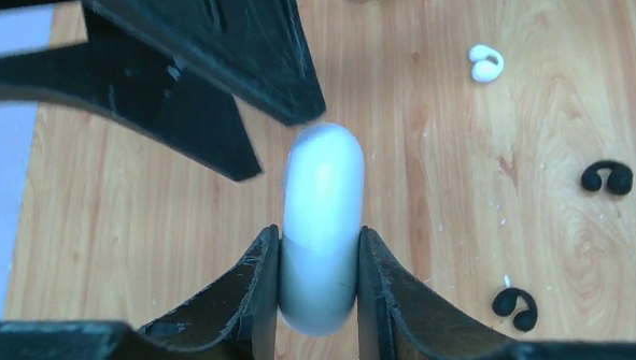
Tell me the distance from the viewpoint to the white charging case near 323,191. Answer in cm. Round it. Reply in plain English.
The z-distance from the camera to the white charging case near 323,191 is 13 centimeters.
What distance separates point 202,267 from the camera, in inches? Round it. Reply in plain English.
The range from the camera to point 202,267 is 15 inches.
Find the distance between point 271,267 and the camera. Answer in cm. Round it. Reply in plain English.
The distance from the camera to point 271,267 is 12 centimeters.
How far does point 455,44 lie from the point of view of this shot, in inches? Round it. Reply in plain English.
In this image, the depth of point 455,44 is roughly 14 inches.
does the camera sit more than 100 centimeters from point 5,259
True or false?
false
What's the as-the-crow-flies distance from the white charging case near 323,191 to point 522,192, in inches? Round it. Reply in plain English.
The Euclidean distance from the white charging case near 323,191 to point 522,192 measures 8 inches.
